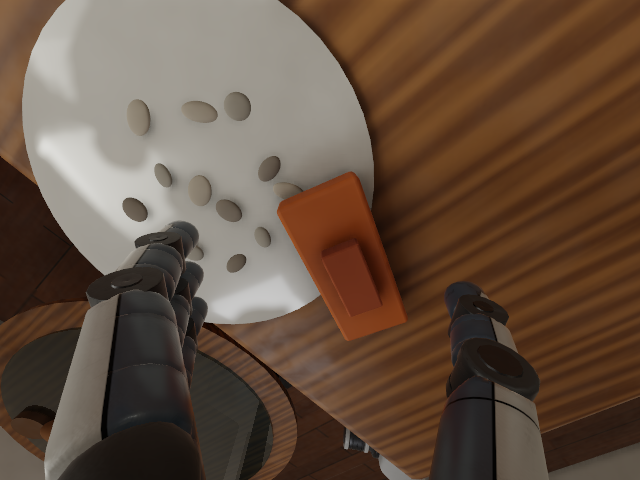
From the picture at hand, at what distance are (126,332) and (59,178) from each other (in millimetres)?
212

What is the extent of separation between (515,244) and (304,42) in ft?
0.731

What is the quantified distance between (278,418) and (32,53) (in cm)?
82.8

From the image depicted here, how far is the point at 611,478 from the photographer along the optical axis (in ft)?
5.015

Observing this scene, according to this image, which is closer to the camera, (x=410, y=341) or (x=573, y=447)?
(x=410, y=341)

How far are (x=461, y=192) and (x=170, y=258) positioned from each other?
0.198m

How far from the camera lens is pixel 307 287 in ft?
0.702

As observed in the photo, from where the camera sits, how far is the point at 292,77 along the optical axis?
0.153 m

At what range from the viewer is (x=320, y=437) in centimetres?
160.2

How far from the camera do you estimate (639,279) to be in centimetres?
21.5

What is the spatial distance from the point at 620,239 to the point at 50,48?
17.29 inches

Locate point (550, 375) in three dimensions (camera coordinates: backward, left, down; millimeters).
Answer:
(-263, -252, 148)

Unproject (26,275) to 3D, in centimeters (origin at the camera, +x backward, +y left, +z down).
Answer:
(-115.3, 140.7, 17.0)

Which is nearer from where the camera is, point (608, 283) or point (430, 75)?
point (430, 75)

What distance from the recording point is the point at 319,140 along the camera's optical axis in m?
0.167

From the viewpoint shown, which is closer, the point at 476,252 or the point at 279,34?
the point at 279,34

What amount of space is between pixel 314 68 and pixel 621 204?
0.842ft

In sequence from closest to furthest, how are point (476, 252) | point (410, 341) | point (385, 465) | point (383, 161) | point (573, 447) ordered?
point (383, 161)
point (476, 252)
point (410, 341)
point (385, 465)
point (573, 447)

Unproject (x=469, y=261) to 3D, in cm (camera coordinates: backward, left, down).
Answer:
(-21.1, -13.1, 1.9)

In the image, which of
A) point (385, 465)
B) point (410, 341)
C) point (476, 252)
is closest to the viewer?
point (476, 252)

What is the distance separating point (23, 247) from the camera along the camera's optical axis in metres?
1.095

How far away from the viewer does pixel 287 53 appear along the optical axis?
14.8 centimetres

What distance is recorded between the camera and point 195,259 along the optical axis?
202 mm
